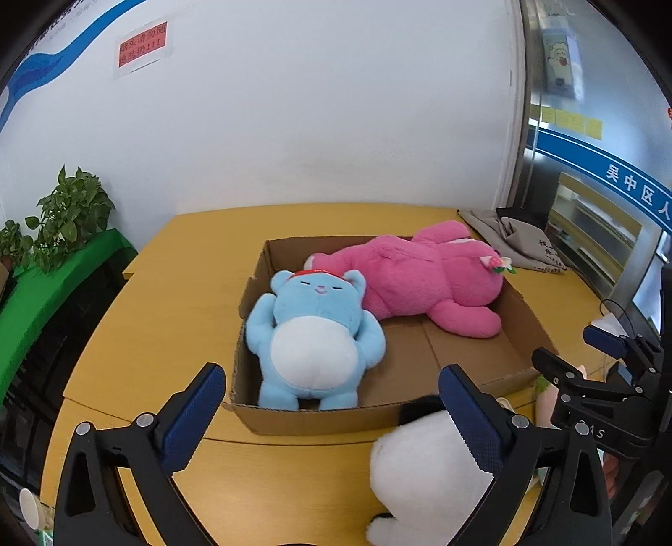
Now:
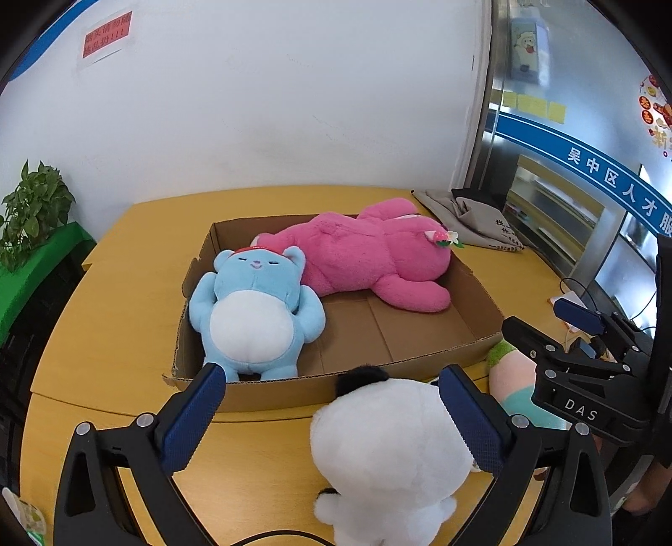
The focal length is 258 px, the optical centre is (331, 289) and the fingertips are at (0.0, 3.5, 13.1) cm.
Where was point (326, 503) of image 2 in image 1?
[381, 527]
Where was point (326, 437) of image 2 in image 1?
[386, 464]
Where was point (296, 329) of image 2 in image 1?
[359, 356]
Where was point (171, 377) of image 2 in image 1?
[230, 403]
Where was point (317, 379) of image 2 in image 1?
[384, 408]
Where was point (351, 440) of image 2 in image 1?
[408, 465]
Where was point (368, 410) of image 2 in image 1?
[426, 436]
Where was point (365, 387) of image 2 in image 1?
[428, 415]
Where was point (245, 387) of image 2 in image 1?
[311, 415]
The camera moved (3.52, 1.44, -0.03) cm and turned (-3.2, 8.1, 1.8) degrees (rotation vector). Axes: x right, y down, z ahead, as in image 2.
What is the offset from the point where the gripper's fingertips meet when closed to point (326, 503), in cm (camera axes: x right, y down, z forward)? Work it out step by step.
In image 1: (381, 527)
Lens distortion: too large to triangulate
Depth by eye ≈ 18.1 cm
Right of the camera ≈ -0.4 cm
Down from the camera ≈ 20.3 cm
Offset = (right, down, depth) - fingertips = (-0.4, 20.3, 18.1) - (0.0, 3.5, 13.1) = (-0.4, 16.8, 5.0) cm
Would closing now pinch that exact spot? no
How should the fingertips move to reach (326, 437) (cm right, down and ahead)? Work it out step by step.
In image 1: (386, 464)
Lens distortion: too large to triangulate
Depth by eye ≈ 19.8 cm
Right of the camera ≈ -0.5 cm
Down from the camera ≈ 12.9 cm
Offset = (right, down, depth) - fingertips = (-0.5, 12.9, 19.8) - (0.0, 3.5, 13.1) = (-0.5, 9.4, 6.7) cm
Would closing now pinch that exact spot? no
